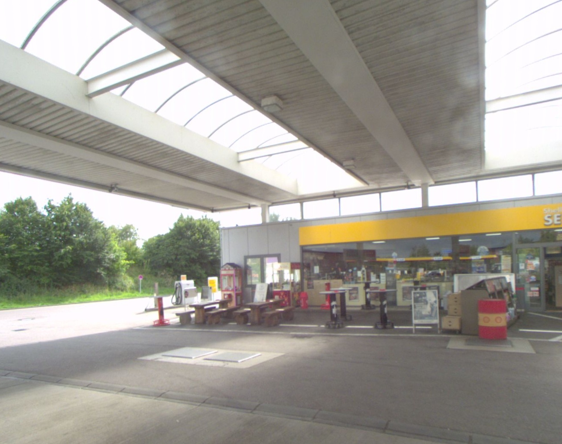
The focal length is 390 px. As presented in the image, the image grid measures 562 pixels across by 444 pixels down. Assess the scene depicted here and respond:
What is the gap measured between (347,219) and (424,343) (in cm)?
808

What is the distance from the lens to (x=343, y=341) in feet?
32.7

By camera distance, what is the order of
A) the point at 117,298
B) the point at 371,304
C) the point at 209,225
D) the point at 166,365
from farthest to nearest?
the point at 209,225, the point at 117,298, the point at 371,304, the point at 166,365

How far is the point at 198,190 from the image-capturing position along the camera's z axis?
1451cm

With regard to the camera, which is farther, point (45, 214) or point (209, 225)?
point (209, 225)

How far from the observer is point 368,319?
13638 mm

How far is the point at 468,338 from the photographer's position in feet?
30.0

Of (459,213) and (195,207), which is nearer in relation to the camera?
(459,213)

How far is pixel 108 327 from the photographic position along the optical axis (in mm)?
15313

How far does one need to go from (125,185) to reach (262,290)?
7146 mm

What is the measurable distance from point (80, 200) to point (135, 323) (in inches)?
859

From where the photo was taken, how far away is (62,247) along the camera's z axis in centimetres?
3041

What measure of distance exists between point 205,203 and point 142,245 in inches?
985

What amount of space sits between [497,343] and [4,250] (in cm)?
3095

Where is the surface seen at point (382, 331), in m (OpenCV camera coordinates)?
(2.90, 3.14, 10.84)

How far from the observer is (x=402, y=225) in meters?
15.4

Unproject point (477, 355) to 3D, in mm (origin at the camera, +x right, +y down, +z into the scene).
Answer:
(3934, 2680, 7517)

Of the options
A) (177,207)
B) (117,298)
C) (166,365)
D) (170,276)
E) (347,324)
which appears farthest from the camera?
(170,276)

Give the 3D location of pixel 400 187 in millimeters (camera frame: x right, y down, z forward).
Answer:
(4673, -1301, 15613)

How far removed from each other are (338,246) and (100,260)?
2528cm

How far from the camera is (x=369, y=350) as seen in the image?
8495 millimetres

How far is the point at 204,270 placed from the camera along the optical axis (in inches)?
1657

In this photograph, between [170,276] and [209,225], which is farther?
[209,225]
